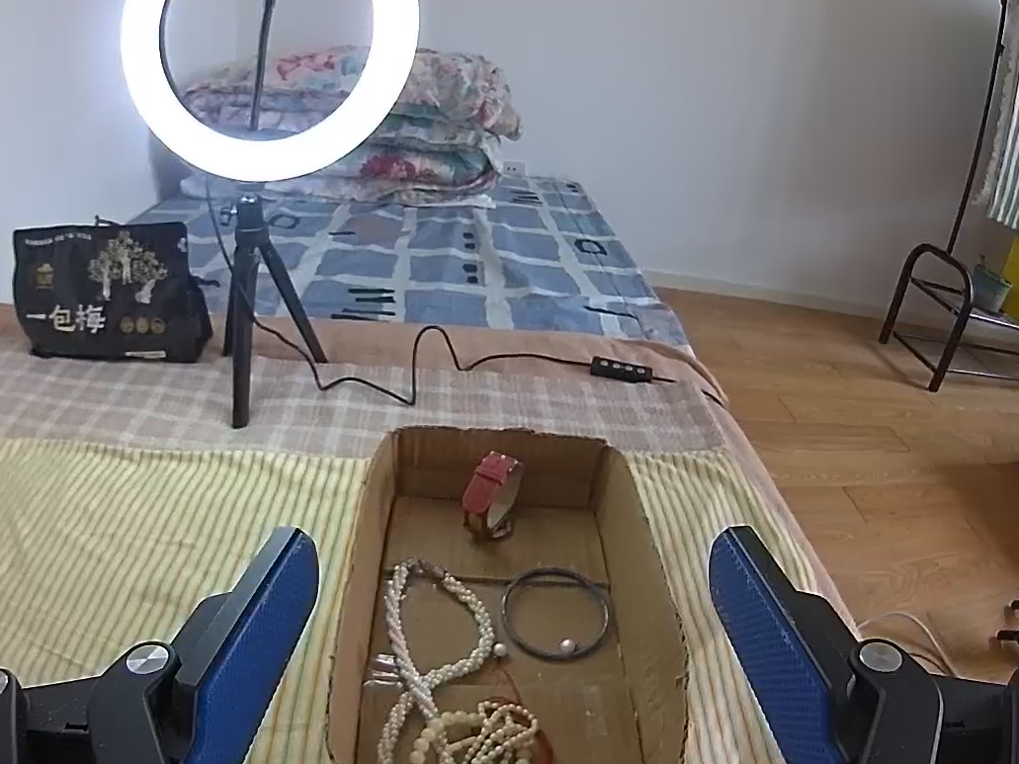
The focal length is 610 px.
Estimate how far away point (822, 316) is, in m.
1.876
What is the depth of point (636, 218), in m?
1.776
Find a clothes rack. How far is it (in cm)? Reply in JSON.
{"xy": [957, 300], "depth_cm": 151.6}
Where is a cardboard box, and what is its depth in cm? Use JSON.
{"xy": [611, 711], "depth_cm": 30.3}
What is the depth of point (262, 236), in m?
0.505
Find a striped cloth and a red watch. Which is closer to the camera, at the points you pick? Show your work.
Striped cloth: at (61, 551), depth: about 33.6 cm
Red watch: at (495, 483), depth: about 39.2 cm
Depths: 33.6 < 39.2
Closer: striped cloth
